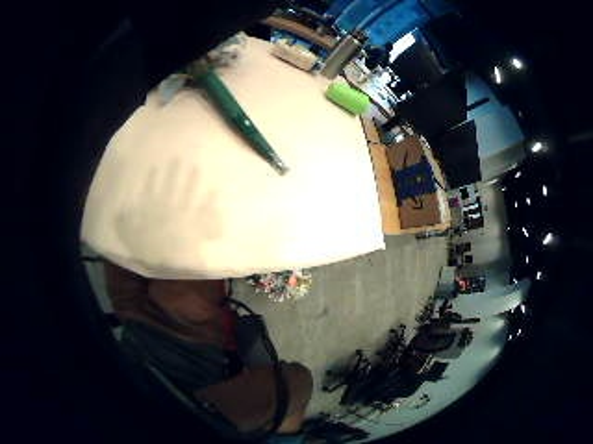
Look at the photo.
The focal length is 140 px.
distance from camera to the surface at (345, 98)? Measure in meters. 0.305 m
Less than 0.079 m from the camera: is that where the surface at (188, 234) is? No
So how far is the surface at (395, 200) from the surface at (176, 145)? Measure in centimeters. 61.6 cm
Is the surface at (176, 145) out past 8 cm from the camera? Yes
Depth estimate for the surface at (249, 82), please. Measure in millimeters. 219 mm
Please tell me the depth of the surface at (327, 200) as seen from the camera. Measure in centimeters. 26.7 cm
